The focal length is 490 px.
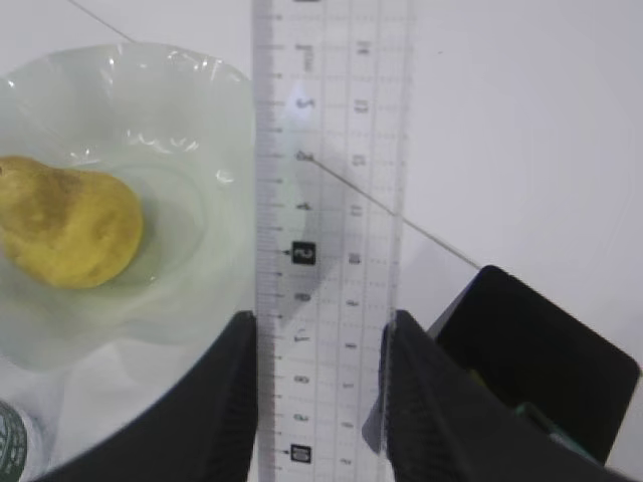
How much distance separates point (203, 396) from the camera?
0.08m

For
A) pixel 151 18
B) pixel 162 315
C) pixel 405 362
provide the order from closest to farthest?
1. pixel 405 362
2. pixel 162 315
3. pixel 151 18

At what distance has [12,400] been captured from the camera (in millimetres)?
270

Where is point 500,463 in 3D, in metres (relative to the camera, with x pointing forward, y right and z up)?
(0.062, 0.022, -0.030)

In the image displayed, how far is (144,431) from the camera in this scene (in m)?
0.07

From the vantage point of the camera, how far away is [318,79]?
0.10m

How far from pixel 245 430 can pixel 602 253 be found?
0.33 m

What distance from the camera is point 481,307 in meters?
0.22

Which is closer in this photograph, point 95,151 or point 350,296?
point 350,296

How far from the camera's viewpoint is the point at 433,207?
35.9 cm

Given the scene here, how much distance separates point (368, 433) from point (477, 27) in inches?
17.13

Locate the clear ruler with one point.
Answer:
[328,201]

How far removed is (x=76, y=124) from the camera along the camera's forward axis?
0.34 m

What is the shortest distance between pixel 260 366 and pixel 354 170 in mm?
49

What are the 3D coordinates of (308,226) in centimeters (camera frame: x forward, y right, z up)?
(10.6, -0.3, -0.1)

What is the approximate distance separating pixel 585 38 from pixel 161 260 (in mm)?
427

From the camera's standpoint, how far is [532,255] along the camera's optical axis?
34.4 centimetres
